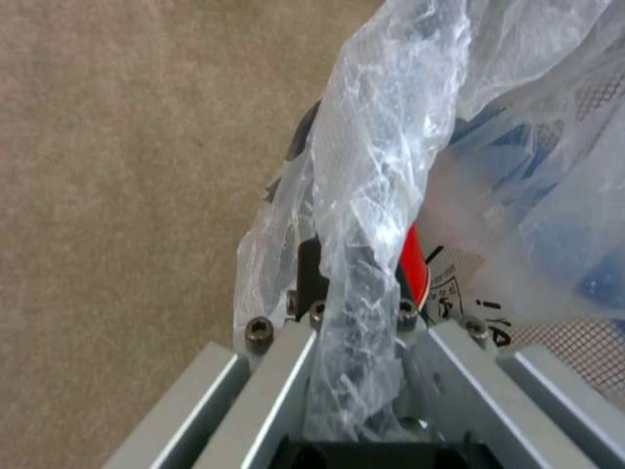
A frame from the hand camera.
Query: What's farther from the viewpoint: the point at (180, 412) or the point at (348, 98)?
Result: The point at (348, 98)
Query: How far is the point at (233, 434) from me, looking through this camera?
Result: Roughly 6.3 cm
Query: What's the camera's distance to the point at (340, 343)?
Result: Roughly 9.5 cm
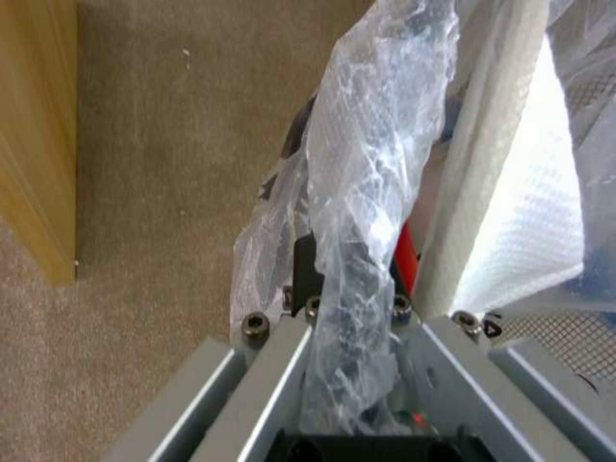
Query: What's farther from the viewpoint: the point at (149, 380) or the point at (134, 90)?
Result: The point at (134, 90)
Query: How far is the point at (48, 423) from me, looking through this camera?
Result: Roughly 37.8 cm
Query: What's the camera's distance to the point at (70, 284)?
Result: Roughly 42.7 cm
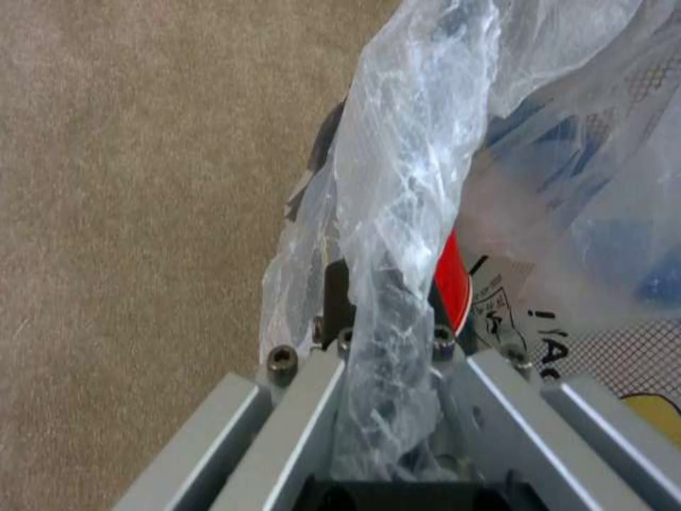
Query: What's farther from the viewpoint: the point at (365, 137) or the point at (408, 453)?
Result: The point at (365, 137)
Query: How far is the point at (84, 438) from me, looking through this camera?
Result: Roughly 33.1 cm
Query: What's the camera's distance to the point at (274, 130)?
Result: Roughly 48.1 cm
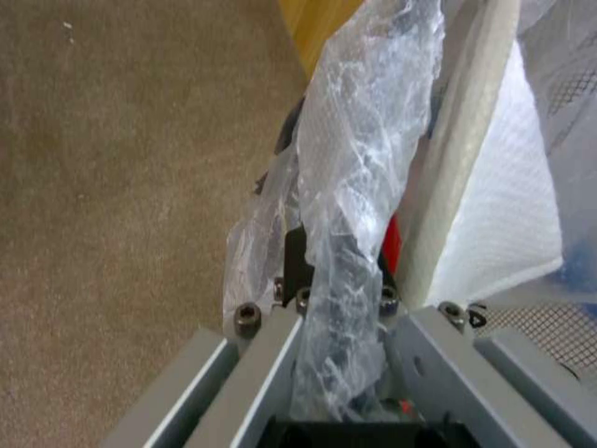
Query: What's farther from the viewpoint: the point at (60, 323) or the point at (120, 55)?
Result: The point at (120, 55)
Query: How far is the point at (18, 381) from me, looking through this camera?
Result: Roughly 38.1 cm
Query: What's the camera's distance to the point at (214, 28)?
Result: Roughly 70.1 cm
